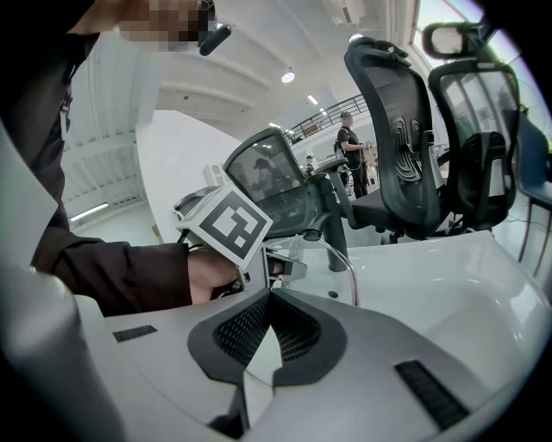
A string stretched from point 374,307 to point 298,187 would measure 63 centimetres.
From the lens, point 385,170 is about 35 centimetres away.
For point 168,278 versus point 298,187, the deeper object is point 298,187.
The distance between the lens and point 241,326 is 7 centimetres.
